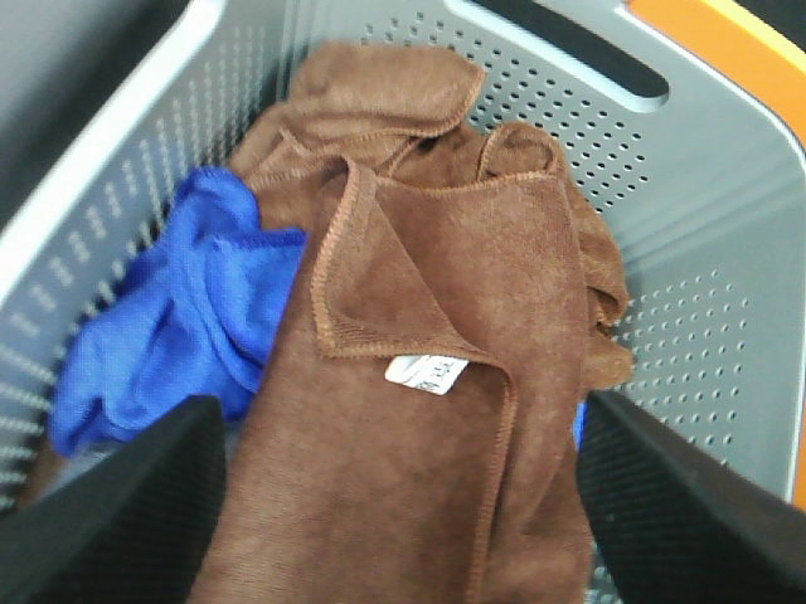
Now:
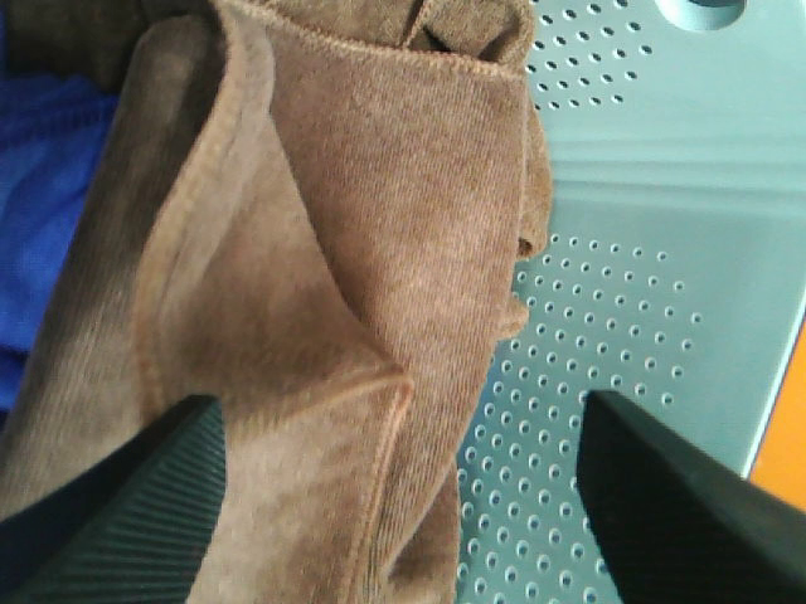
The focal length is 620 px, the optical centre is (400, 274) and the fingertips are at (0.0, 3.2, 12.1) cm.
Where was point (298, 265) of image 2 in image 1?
[415, 298]
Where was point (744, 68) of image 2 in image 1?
[699, 121]
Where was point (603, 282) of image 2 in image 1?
[681, 311]
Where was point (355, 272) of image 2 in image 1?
[470, 324]
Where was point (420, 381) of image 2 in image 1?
[528, 391]
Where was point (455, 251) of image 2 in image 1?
[537, 296]
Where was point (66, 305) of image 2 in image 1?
[286, 318]
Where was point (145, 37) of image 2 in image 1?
[320, 193]
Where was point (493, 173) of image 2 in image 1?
[550, 238]
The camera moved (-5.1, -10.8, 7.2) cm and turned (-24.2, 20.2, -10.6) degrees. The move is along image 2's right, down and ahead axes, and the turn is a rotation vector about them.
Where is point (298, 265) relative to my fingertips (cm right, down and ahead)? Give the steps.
Same point in image 1: (415, 298)
Lens distortion: small
With the camera's turn undone = (415, 298) rotated by (24.2, -20.2, 10.6) degrees = (200, -5)
Disparity in y = -5 - 265 = -270 px
Pixels from centre = -5 - 274 = -279 px
Depth = (focal length × move down - pixels from centre × move ahead) / disparity = (620 × (-10.8) - (-279) × 7.2) / (-270) = (-6696 - (-2008.8)) / (-270) = -4687.2 / (-270) = 17.4 cm
Right of the camera = (x - centre x) × depth / focal length = (298 - 400) × 17.4 / 620 = -2.9 cm
Down from the camera = (y - centre y) × depth / focal length = (265 - 274) × 17.4 / 620 = -0.3 cm
From the fingertips = (right, down, depth) - fingertips = (-2.9, -0.3, 17.4) - (0.0, 3.2, 12.1) = (-2.9, -3.5, 5.3) cm
Would closing now pinch that exact spot? no
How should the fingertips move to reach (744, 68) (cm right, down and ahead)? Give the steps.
Same point in image 1: (699, 121)
Lens distortion: small
With the camera's turn undone = (699, 121) rotated by (24.2, -20.2, 10.6) degrees = (539, -123)
Disparity in x = 539 - 744 = -205 px
Pixels from centre = 539 - 400 = 139 px
Depth = (focal length × move right - pixels from centre × move ahead) / disparity = (620 × (-5.1) - 139 × 7.2) / (-205) = (-3162 - 1000.8) / (-205) = -4162.8 / (-205) = 20.3 cm
Right of the camera ≈ 11.1 cm
Down from the camera ≈ -6.7 cm
From the fingertips = (right, down, depth) - fingertips = (11.1, -6.7, 20.3) - (0.0, 3.2, 12.1) = (11.1, -9.9, 8.2) cm
Would closing now pinch that exact spot? no
